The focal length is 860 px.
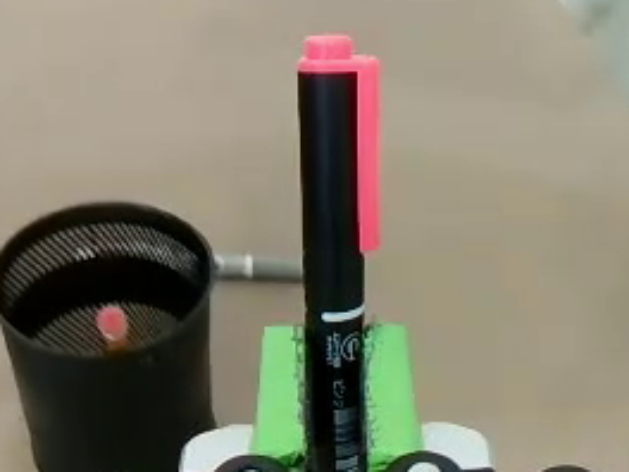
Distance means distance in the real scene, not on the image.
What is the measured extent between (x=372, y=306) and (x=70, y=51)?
0.328 m

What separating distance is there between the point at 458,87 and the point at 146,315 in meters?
0.348

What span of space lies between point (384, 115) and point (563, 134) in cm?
12.5

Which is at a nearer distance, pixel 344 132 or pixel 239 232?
pixel 344 132

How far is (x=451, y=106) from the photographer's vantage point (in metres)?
0.596

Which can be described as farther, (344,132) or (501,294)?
(501,294)

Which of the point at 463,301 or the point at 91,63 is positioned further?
the point at 91,63

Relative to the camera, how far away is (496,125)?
1.909 ft

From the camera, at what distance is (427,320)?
43.4cm

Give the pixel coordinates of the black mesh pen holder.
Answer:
[101, 354]

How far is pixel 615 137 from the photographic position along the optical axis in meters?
0.578

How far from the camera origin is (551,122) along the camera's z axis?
23.08 inches

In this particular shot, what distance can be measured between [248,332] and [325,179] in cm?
30.3

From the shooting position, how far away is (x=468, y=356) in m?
0.417

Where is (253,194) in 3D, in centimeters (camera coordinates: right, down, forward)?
(-3.6, -2.4, 50.6)

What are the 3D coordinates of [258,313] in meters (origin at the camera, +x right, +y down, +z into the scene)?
(-0.028, 0.039, 0.432)

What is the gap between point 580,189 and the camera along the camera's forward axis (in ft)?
1.739

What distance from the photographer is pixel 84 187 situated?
49.8 cm
